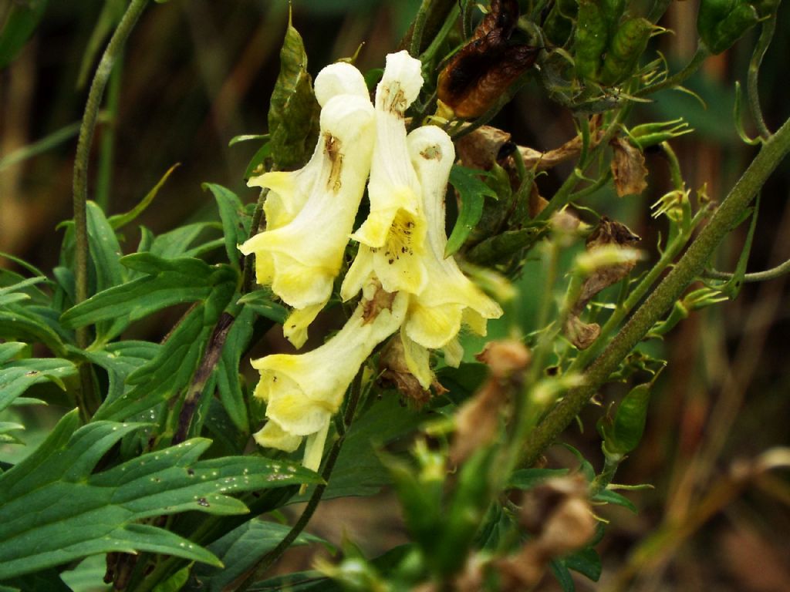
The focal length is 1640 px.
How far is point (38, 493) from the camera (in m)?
0.147
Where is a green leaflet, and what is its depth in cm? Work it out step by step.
Location: (153, 290)
Opposite edges: (61, 319), (231, 268)
Span in the image = sqrt((231 - 61)^2 + (319 - 268)^2) = 177 px
True span ≈ 1.7 cm
Depth = focal length * true span / span in the image = 1640 * 1.7 / 177 = 15.8 cm
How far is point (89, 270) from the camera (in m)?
0.176
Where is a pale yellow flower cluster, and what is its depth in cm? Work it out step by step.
Location: (379, 263)
Opposite edges: (315, 468), (400, 52)
Span in the image = sqrt((400 - 315)^2 + (468 - 52)^2) = 425 px
True span ≈ 3.8 cm
Depth = focal length * true span / span in the image = 1640 * 3.8 / 425 = 14.7 cm
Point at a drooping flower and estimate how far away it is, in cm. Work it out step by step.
Location: (315, 203)
Opposite edges: (285, 333), (353, 68)
Span in the image = sqrt((353 - 285)^2 + (333 - 68)^2) = 274 px
True span ≈ 2.5 cm
Depth = focal length * true span / span in the image = 1640 * 2.5 / 274 = 15.0 cm
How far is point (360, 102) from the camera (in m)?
0.147
